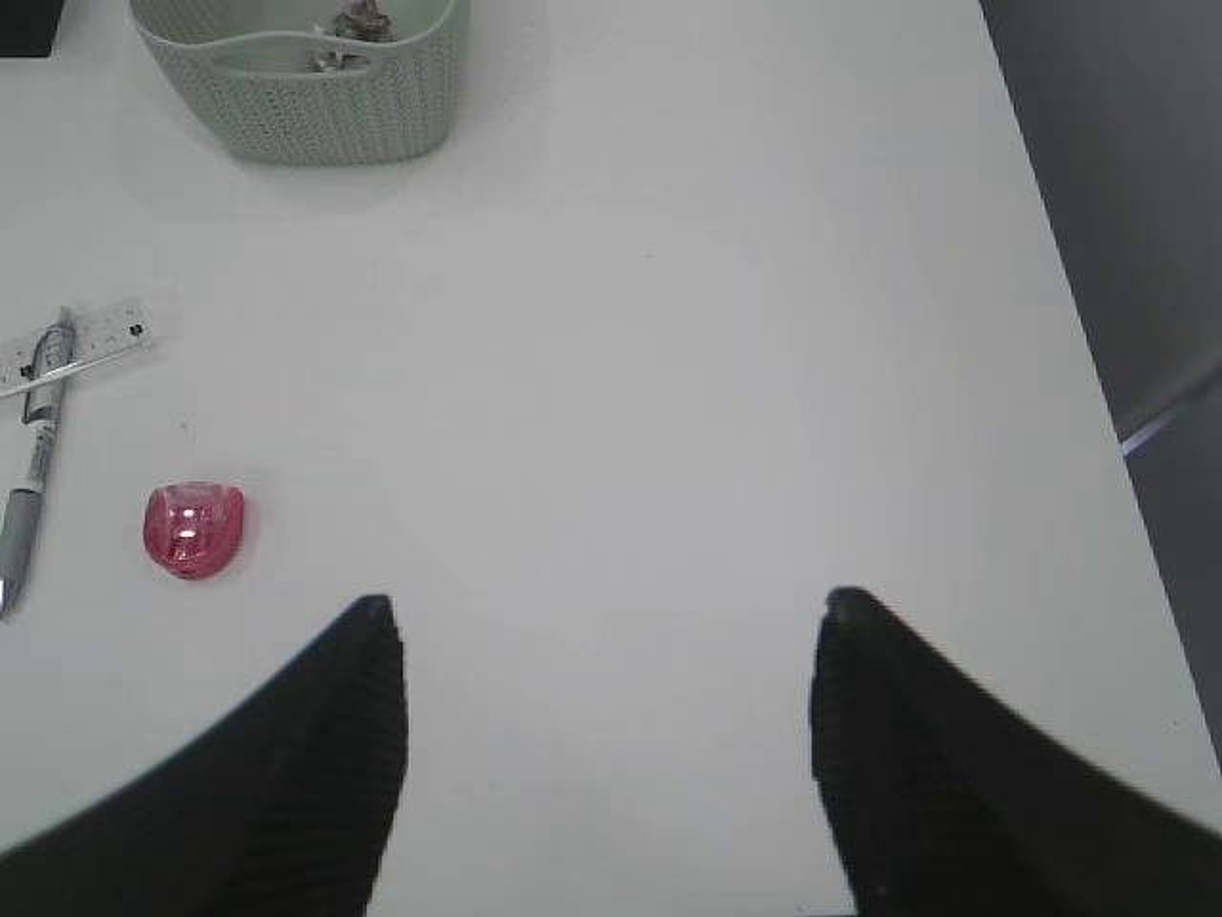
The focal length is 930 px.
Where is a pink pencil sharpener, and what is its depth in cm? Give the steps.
Pixel: (193, 530)
Endpoints: (194, 482), (194, 579)
Apparent size = 579 - 482 = 97 px
Actual size ≈ 4.2 cm
Distance = focal length * actual size / apparent size = 930 * 4.2 / 97 = 40.3 cm
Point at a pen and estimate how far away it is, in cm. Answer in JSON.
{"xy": [33, 478], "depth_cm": 41.3}
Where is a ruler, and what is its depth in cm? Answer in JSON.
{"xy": [86, 342], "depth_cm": 44.7}
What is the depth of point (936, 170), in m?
0.526
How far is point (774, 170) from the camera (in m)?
0.520
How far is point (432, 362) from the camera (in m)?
0.458
